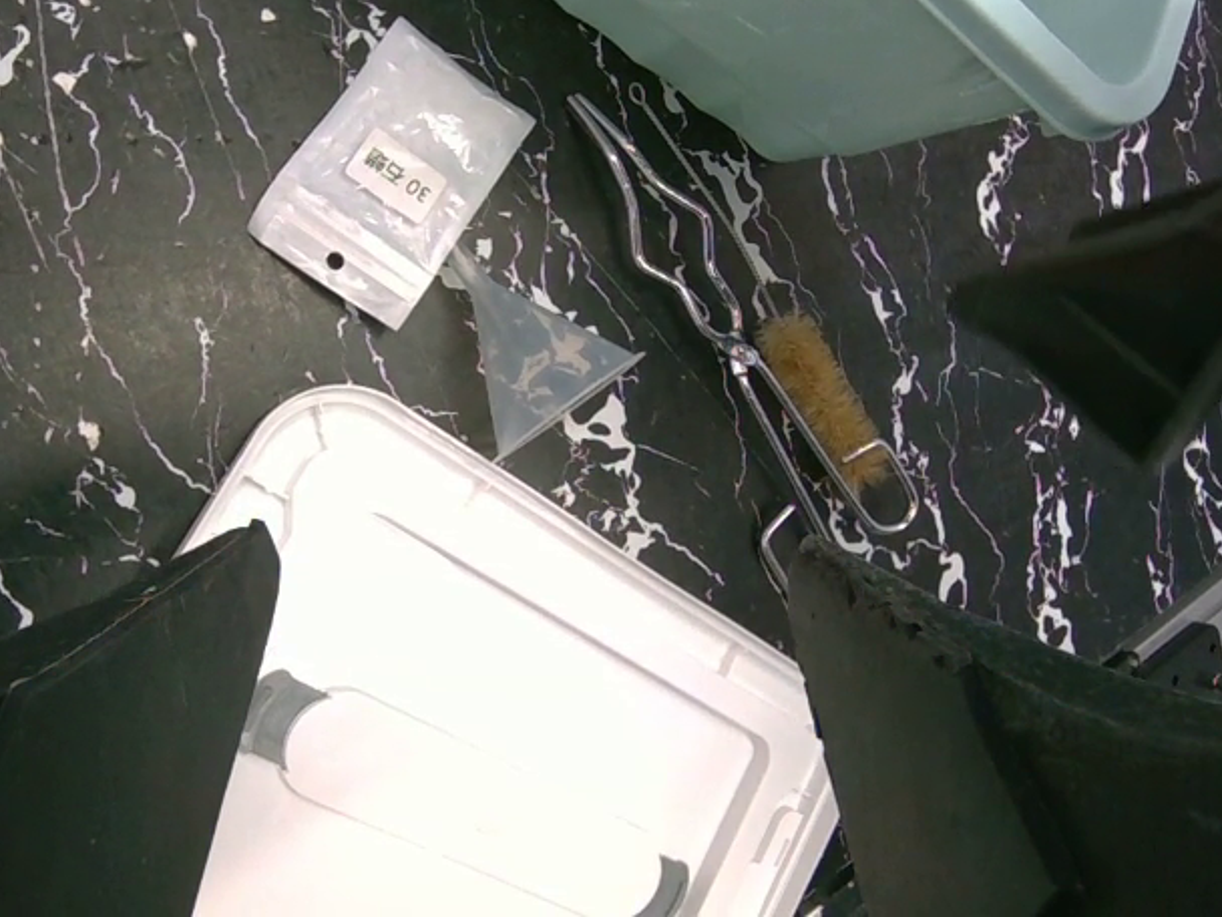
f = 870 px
If the goal is to get the teal bin at (841, 51) farther from the photo's vertical midline, should I tap its left or right side? left
If pixel rows were numbered from the bottom of the photo upward, which of the funnel at (551, 362) or the white lid at (551, 755) would sit on a higher-numbered row? the funnel
